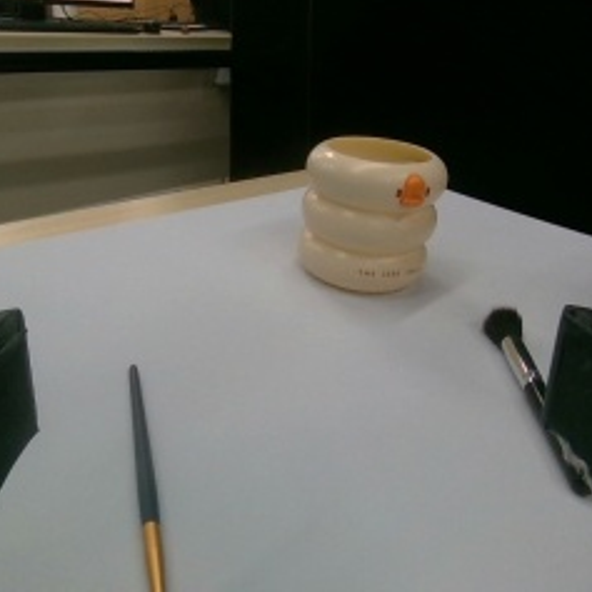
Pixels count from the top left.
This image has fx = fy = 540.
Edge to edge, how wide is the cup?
95 millimeters
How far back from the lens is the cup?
376 millimeters
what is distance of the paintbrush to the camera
236 millimeters
